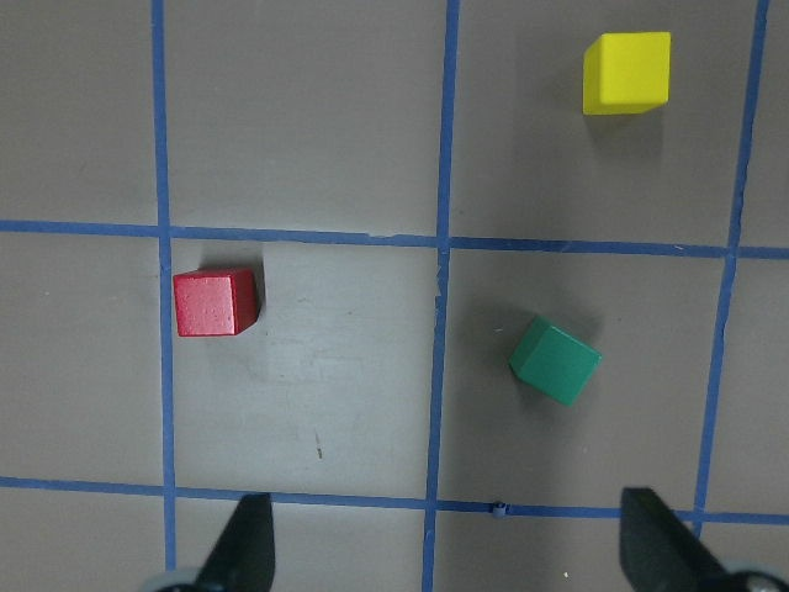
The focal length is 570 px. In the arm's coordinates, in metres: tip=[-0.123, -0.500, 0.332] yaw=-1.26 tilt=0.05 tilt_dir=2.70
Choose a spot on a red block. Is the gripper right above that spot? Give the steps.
Red block: at (215, 299)
Spot straight below the gripper: (426, 308)
Error right in the image ≈ -0.163 m
Error up in the image ≈ 0.018 m
Image right, in the arm's axes = (cos(yaw), sin(yaw)) = (cos(-1.26), sin(-1.26)) = (0.306, -0.952)
Image up, in the arm's axes = (-sin(yaw), cos(yaw)) = (0.952, 0.306)
Move = error right × image right + error up × image up = -0.163 × (0.306, -0.952) + 0.018 × (0.952, 0.306) = (-0.033, 0.161) m
Goal = tip + move = (-0.123, -0.500) + (-0.033, 0.161) = (-0.156, -0.339) m
Length of the move = √((-0.033)² + 0.161²) = 0.164 m
Lined up (within 0.02 m)? 0.164 ≥ 0.02, so no
